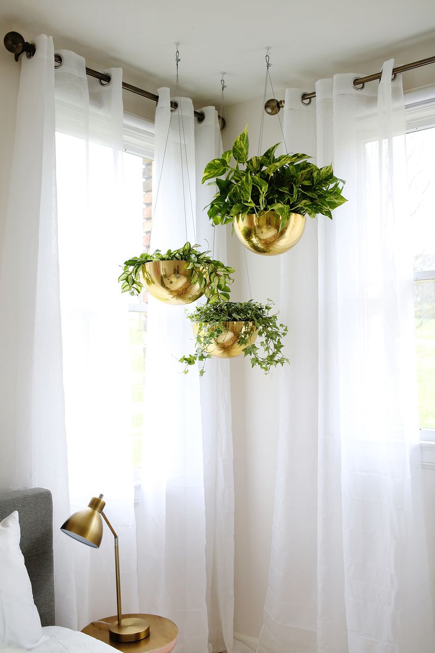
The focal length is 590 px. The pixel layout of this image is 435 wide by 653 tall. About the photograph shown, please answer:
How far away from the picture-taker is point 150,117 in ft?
9.44

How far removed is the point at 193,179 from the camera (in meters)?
2.92

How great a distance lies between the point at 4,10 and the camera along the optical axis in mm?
2205

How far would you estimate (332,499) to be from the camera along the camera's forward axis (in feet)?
8.46

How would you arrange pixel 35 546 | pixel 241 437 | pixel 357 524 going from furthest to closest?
pixel 241 437 > pixel 357 524 > pixel 35 546

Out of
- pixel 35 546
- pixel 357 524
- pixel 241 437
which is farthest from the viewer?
pixel 241 437

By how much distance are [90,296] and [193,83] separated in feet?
4.08

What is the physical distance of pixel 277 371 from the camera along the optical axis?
295 cm

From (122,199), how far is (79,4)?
74 cm

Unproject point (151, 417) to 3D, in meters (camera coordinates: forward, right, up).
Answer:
(2.67, -0.30, -0.41)

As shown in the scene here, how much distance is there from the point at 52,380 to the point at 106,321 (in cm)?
37

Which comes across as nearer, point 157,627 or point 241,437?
point 157,627

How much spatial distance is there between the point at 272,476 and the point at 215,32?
207 centimetres

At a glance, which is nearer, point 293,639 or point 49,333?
point 49,333

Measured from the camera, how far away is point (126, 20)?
230 cm

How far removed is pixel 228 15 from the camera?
2.27m

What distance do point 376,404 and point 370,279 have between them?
0.53 m

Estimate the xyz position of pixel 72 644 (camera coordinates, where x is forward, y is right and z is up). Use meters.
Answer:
(1.81, -0.45, -0.98)

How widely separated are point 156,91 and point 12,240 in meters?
1.19

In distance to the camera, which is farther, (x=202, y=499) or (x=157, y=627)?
(x=202, y=499)

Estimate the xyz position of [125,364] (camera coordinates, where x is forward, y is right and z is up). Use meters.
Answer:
(2.46, -0.39, -0.16)

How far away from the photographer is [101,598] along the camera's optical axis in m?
2.41

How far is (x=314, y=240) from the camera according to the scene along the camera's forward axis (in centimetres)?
277
